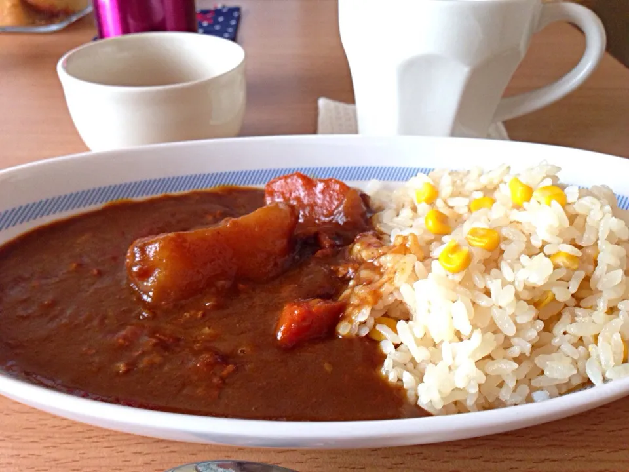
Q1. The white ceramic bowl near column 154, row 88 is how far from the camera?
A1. The white ceramic bowl near column 154, row 88 sits about 44.9 cm away.

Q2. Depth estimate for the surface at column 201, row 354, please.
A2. Around 36.4 cm.

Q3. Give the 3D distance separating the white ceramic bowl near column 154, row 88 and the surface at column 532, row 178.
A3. The distance is about 18.4 cm.

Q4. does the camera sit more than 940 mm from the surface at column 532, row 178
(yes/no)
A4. No

